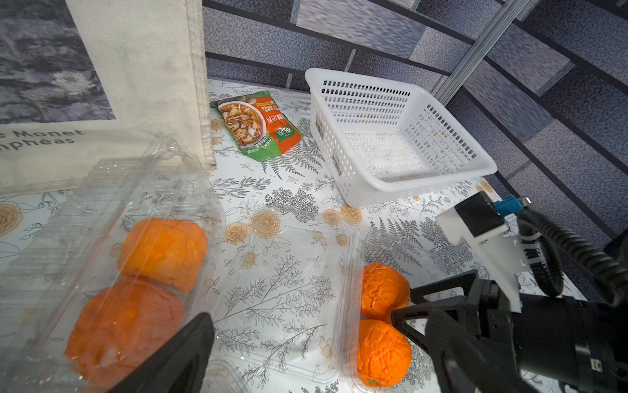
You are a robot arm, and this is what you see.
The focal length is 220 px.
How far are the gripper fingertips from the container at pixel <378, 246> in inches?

11.0 inches

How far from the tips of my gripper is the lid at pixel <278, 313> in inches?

7.0 inches

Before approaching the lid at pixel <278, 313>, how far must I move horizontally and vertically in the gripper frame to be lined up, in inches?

left by 1.8 inches, down by 5.4 inches

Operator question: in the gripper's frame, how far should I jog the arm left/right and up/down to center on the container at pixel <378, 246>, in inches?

right by 3.9 inches, down by 5.6 inches

